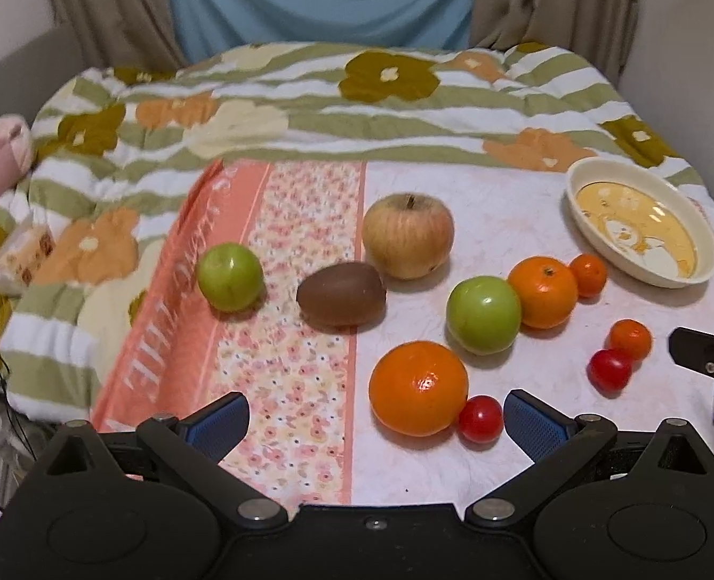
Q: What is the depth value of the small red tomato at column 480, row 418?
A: That's 22.5 centimeters.
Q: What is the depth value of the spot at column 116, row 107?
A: That's 85.6 centimeters.
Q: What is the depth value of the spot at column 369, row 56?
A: That's 98.1 centimeters.
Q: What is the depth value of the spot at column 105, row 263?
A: That's 62.6 centimeters.
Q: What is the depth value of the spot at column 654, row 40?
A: That's 88.8 centimeters.
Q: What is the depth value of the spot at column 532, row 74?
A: That's 102.5 centimeters.
